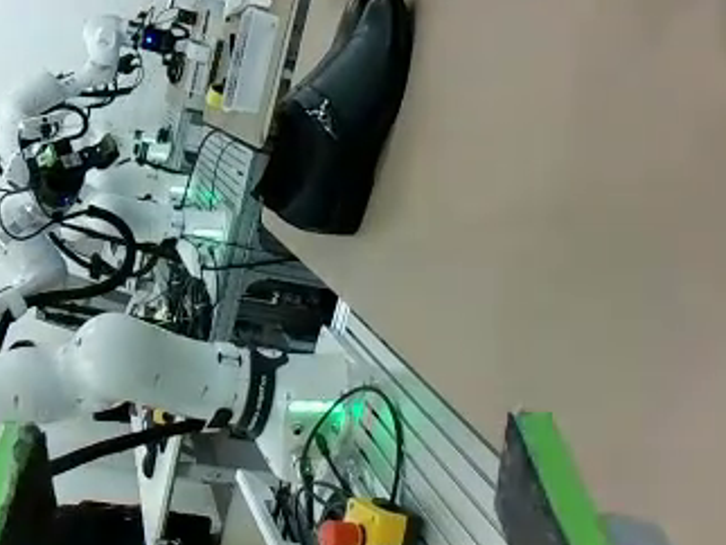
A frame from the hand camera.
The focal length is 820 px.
### Which is closer: point <253, 210>, point <379, 438>?
That would be point <379, 438>.

### the depth at point <93, 386>?
Looks like 101.0 cm.

### Compare point <300, 118> with point <25, 219>: which one is closer to the camera?
Point <300, 118>.

### Not the pixel distance, the real one: how far is point <379, 438> from point <25, 219>?
My estimate is 67.0 cm.

### Which of these two is further from the camera: point <668, 82>, point <661, 516>?
That's point <668, 82>.

### What's the length of the vector from point <300, 118> to point <93, 386>?
About 45.7 cm.

